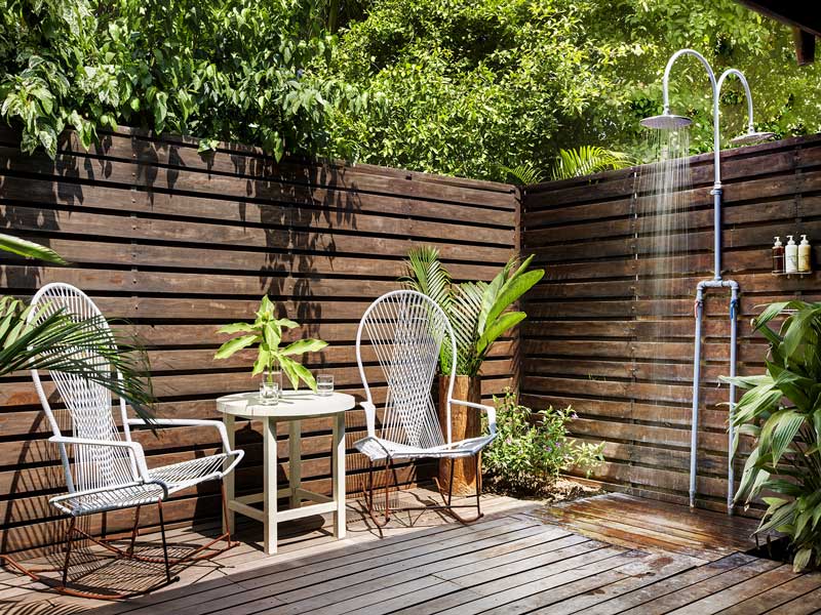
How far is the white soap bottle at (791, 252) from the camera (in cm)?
406.6
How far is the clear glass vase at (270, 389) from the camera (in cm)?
385.2
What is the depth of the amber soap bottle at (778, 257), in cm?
416.0
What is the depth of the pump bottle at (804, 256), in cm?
402.7
